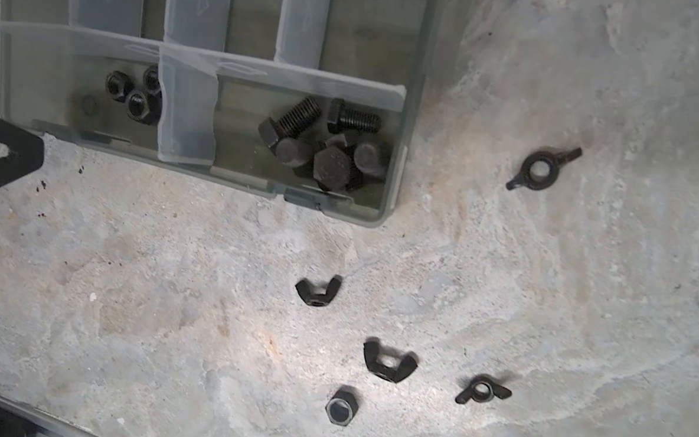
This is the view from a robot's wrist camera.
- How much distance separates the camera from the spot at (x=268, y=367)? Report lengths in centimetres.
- 31.2 cm
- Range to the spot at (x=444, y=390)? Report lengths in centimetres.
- 26.8 cm
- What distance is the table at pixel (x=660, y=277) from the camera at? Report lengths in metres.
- 0.229 m
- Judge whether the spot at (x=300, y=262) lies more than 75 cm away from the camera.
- no
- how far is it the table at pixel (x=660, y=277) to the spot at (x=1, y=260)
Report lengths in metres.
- 0.564 m
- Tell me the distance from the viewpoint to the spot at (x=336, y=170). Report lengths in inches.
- 9.9 in
